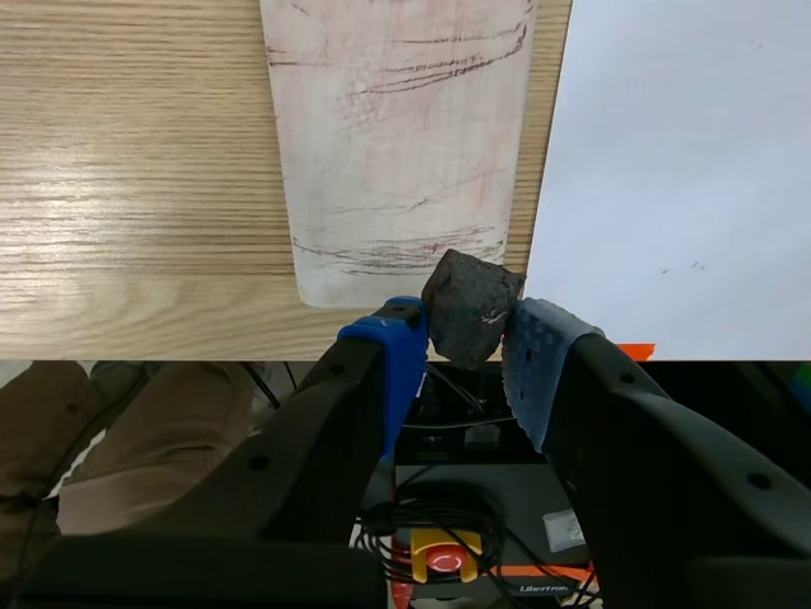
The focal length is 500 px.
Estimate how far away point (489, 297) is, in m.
0.12
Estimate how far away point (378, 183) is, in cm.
13.1
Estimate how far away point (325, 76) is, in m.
0.12
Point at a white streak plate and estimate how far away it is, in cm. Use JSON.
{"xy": [399, 140], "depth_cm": 12.5}
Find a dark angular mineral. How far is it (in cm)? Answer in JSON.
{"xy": [472, 306], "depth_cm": 12.4}
